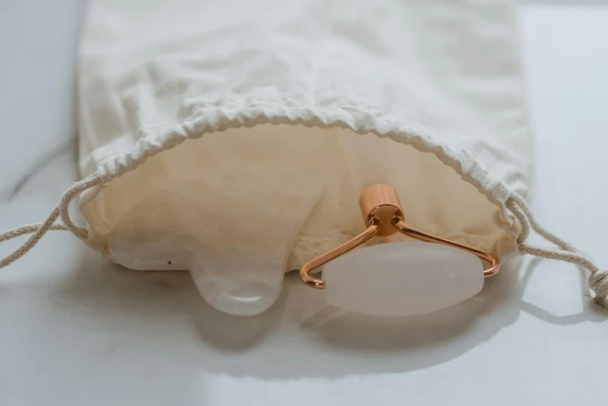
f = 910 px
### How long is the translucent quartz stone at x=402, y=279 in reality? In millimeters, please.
Somewhere around 39 millimeters.

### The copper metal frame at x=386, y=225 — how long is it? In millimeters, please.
52 millimeters.

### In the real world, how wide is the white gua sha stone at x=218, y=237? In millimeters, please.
Close to 51 millimeters.

